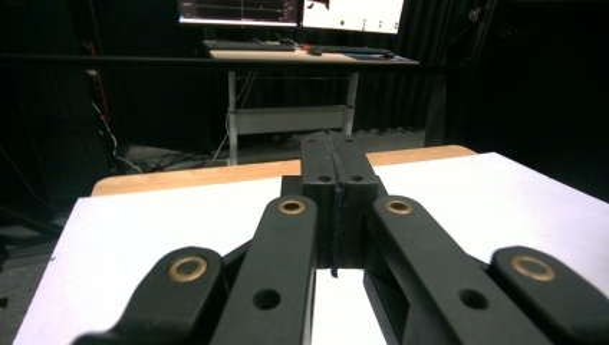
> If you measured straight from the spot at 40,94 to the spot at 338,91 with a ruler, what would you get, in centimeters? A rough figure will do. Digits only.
191
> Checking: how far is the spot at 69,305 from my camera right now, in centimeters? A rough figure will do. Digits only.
28
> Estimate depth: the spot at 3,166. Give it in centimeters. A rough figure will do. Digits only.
115
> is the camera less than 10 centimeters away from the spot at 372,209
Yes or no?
yes
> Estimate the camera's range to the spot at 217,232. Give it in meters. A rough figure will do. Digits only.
0.39
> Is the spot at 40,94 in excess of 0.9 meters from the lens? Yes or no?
yes
